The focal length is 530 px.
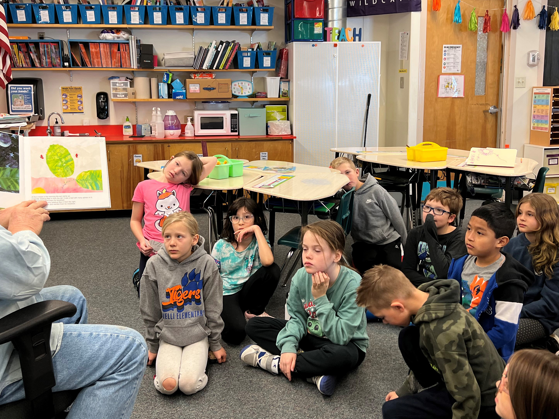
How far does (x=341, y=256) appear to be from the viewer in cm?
235

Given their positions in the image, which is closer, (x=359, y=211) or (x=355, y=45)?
(x=359, y=211)

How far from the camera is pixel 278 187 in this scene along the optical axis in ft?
11.1

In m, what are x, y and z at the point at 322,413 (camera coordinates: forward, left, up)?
(2.07, -0.16, -0.79)

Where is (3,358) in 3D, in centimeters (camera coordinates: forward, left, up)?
(128, 69, -37)

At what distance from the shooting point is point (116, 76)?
580cm

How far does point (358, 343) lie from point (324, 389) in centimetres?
26

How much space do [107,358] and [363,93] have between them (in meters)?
5.22

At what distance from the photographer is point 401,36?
6.38 metres

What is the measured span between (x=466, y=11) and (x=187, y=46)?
3.27 m

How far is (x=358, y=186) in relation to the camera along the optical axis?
11.9 ft

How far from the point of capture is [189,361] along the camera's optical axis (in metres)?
2.24

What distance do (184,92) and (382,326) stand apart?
384 centimetres

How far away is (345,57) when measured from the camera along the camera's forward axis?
6014 millimetres

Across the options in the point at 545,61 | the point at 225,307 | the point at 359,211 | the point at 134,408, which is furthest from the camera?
the point at 545,61

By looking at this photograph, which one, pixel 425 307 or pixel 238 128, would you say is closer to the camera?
pixel 425 307

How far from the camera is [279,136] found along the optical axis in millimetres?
5874

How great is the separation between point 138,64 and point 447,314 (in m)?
4.92

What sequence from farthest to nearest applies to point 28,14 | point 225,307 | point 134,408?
point 28,14
point 225,307
point 134,408

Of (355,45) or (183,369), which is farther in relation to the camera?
(355,45)

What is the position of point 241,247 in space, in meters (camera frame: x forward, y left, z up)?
(2.90, 0.21, -0.21)

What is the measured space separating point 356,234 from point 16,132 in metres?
2.85

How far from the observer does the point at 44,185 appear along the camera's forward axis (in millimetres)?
1966
